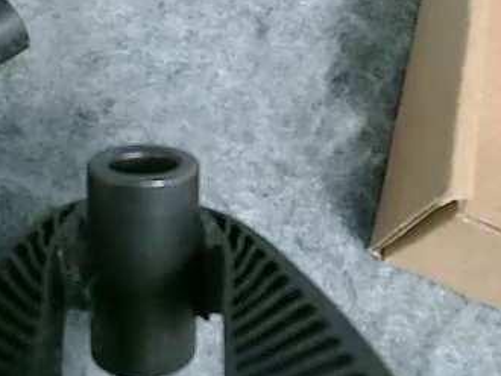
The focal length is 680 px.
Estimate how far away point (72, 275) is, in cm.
11.2
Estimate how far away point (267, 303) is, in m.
0.10
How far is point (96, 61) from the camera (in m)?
0.19
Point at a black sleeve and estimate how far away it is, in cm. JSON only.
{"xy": [140, 266], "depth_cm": 11.1}
